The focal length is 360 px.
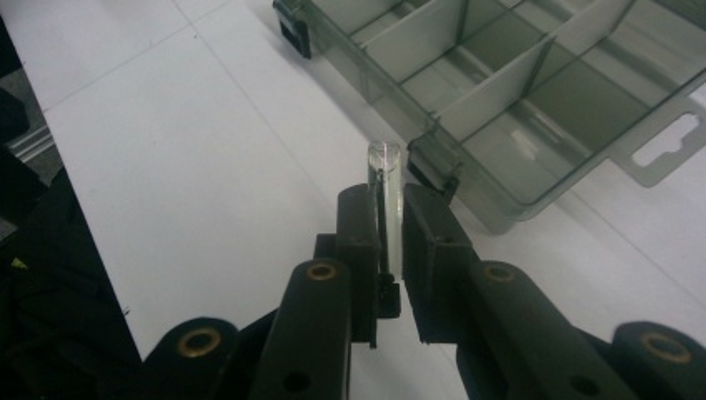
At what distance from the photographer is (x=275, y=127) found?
7.85 inches

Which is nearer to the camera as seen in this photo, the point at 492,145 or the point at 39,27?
the point at 492,145

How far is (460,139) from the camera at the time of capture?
0.581 feet

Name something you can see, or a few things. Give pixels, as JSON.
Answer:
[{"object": "small clear tube", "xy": [383, 207]}]

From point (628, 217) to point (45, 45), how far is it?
362 millimetres

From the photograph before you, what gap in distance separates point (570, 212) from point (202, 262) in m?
0.173

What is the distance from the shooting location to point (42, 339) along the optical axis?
20.4cm

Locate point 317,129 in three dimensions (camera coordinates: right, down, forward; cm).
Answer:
(-1.9, -3.8, 19.6)

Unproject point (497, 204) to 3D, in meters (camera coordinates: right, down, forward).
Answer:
(0.053, 0.002, 0.133)

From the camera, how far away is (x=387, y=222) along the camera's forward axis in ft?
0.301

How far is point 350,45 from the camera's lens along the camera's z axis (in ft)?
0.532

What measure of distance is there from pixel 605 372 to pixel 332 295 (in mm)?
41

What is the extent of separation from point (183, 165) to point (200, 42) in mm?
90

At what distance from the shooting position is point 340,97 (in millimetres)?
202

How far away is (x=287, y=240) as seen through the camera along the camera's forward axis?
0.174 metres

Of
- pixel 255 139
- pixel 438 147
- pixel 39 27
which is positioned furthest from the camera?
pixel 39 27

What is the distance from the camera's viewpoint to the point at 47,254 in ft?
0.908

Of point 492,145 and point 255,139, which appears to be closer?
point 492,145
